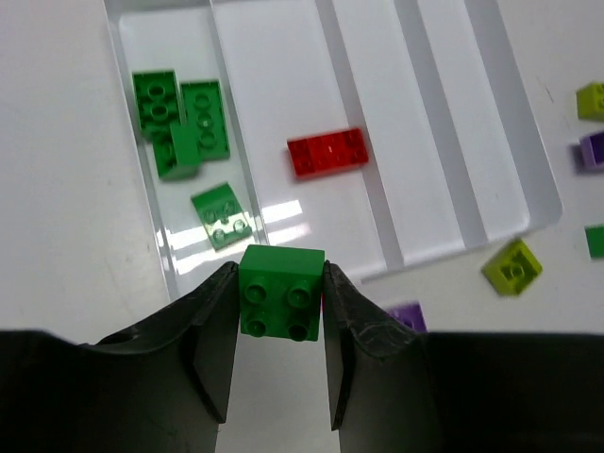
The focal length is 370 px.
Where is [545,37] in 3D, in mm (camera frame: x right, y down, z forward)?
(269, -207, 394)

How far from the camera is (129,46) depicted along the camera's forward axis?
305 millimetres

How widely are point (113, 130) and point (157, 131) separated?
1.79 inches

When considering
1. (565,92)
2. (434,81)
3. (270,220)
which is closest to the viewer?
(270,220)

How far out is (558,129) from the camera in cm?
38.0

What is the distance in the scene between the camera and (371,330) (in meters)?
0.080

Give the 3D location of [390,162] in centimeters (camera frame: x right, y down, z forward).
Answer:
(8.6, -6.1, 33.4)

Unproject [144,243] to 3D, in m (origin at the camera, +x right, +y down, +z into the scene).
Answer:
(-0.118, 0.010, 0.290)

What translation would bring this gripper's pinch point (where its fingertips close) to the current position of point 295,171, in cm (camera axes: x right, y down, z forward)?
(0.6, -6.4, 14.8)

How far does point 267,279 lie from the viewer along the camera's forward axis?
136 mm

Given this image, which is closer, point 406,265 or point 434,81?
point 406,265

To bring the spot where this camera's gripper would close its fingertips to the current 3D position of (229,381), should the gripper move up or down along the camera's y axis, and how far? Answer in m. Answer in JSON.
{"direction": "down", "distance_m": 0.036}

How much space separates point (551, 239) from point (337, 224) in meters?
0.221

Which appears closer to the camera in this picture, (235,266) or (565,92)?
(235,266)

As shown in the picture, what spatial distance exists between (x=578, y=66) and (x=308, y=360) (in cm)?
42.0

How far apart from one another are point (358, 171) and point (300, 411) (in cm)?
20.5

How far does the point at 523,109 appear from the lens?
342mm

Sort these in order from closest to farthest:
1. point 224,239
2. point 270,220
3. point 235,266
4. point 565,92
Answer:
point 235,266 → point 224,239 → point 270,220 → point 565,92

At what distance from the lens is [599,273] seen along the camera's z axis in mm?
365

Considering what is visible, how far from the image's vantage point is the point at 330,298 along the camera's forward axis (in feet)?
0.366

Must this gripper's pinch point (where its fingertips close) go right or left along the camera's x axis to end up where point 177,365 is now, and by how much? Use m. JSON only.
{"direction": "left", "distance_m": 0.018}

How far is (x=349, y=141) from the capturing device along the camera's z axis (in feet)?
1.009

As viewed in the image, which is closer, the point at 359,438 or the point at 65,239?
the point at 359,438

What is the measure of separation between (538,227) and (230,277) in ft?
1.065

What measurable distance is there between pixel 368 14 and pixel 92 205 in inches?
11.89

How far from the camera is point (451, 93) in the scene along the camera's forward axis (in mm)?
358

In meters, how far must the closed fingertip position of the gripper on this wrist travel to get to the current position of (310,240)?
0.162
